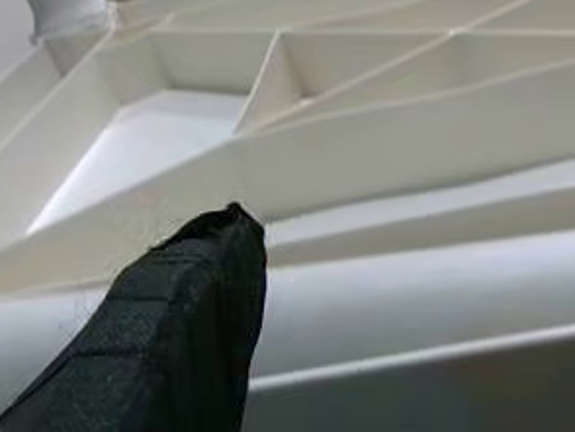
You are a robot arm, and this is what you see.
How far off is point x=59, y=196 from whoever took this picture?
Options: 37 cm | 76 cm
Answer: 37 cm
Where along the depth axis is point x=237, y=286, counting from the camera?
Options: 10 cm | 14 cm
Answer: 10 cm
At what distance from the camera does point x=486, y=339 appear?
Options: 33 cm | 7 cm | 3 cm | 15 cm
Answer: 15 cm
Is it point x=200, y=227 or point x=472, y=350 that's closer to the camera?
Options: point x=472, y=350 | point x=200, y=227
Answer: point x=200, y=227
What's farther from the viewpoint: point x=38, y=386 or point x=24, y=92?
Options: point x=24, y=92 | point x=38, y=386
Answer: point x=24, y=92
Any idea how far point x=59, y=196 is from point x=472, y=350?
Options: 12 cm | 26 cm
Answer: 26 cm
